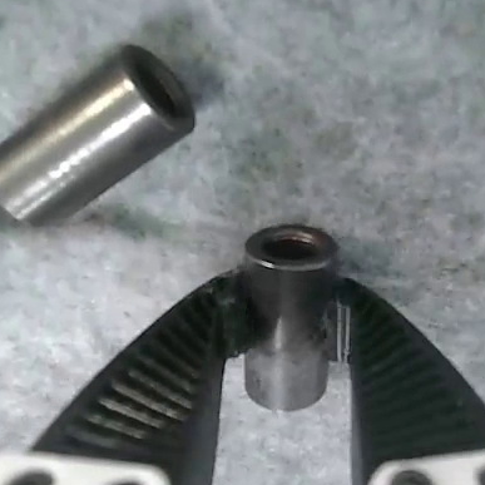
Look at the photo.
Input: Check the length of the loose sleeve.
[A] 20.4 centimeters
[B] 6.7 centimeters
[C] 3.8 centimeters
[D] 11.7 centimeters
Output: C
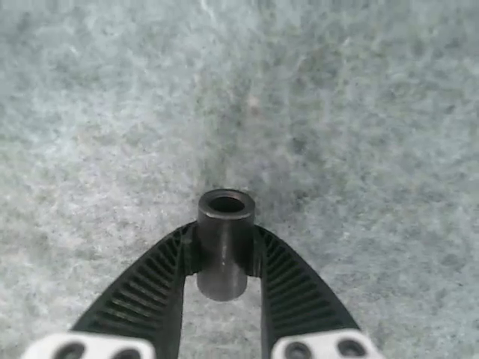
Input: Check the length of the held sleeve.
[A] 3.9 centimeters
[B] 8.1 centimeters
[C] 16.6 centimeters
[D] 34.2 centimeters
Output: A
